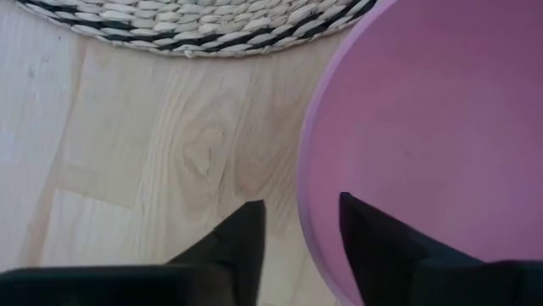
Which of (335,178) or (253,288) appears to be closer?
(253,288)

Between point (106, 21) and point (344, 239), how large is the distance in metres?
0.171

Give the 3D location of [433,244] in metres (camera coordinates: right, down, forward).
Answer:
(0.038, 0.021, 0.066)

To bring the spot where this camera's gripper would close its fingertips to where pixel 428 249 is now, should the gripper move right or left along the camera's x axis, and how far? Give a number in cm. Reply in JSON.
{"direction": "right", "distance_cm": 2.6}

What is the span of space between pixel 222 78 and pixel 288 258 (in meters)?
0.116

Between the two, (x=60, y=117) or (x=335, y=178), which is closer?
(x=335, y=178)

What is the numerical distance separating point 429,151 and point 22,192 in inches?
9.12

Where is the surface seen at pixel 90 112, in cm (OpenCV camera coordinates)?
(-10.4, -2.5, 15.5)

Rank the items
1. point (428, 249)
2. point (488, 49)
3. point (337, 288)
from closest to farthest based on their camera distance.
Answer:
1. point (428, 249)
2. point (337, 288)
3. point (488, 49)

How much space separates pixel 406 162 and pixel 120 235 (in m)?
0.171

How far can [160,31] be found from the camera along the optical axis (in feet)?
0.508

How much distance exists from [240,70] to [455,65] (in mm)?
109

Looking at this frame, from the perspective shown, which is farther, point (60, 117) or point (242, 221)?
point (60, 117)

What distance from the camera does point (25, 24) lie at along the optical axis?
0.147 metres

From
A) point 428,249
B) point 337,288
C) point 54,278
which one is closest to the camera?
point 54,278

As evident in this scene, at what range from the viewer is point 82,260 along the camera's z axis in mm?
167

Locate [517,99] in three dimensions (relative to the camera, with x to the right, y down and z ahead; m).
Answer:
(0.120, -0.028, 0.134)

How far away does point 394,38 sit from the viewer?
0.110 m

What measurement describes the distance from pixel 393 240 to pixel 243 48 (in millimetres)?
128

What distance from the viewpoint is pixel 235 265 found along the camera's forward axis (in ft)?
0.201

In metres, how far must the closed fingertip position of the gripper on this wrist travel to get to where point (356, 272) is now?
0.033

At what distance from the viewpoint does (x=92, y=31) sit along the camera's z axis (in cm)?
15.5

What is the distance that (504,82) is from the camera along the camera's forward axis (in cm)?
13.2

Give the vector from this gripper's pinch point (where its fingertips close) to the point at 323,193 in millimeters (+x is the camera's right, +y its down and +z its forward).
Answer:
(12, -2, 13)

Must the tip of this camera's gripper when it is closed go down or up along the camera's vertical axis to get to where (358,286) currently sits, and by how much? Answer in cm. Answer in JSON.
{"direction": "down", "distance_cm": 2.3}

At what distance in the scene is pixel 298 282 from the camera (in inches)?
6.92

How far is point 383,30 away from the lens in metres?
0.101
